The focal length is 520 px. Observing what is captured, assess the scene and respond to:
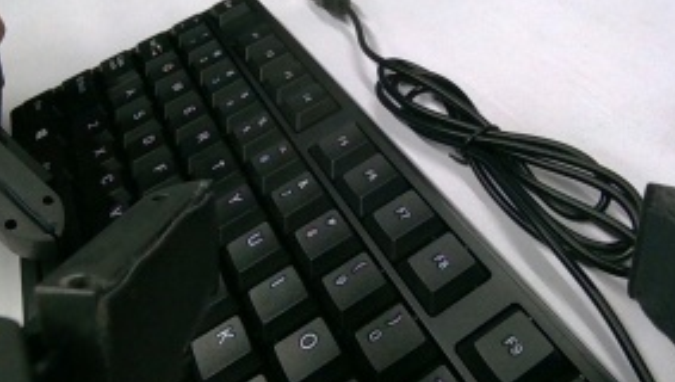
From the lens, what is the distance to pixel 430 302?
0.432ft

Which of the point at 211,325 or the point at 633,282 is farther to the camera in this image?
the point at 211,325

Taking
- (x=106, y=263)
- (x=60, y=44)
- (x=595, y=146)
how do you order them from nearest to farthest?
(x=106, y=263)
(x=595, y=146)
(x=60, y=44)

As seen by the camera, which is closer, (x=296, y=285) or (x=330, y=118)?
(x=296, y=285)

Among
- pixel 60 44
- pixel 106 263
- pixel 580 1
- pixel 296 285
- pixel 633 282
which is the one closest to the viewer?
pixel 106 263

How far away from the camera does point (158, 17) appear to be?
0.307 m

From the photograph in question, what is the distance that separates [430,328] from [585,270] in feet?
0.168

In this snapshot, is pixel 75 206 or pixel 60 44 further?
pixel 60 44

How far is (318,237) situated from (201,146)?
6.7cm

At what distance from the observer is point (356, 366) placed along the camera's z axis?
0.129 meters

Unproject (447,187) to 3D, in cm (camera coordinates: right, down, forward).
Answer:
(3.8, -0.1, 17.8)

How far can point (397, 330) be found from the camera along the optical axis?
0.418 feet

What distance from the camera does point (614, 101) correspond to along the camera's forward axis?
0.606 feet

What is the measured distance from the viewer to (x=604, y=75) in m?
0.194

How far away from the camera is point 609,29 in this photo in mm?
210

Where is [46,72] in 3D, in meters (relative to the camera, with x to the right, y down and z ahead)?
(-0.161, -0.066, 0.295)

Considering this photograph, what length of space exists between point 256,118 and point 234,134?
0.010m

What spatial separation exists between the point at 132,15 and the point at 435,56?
7.69 inches

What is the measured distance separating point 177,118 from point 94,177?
38 mm

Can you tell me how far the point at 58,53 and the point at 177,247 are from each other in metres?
0.281

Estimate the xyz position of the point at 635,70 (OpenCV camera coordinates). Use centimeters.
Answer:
(11.6, -4.7, 19.2)

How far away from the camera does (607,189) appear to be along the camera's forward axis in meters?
0.149

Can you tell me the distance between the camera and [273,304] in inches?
5.60
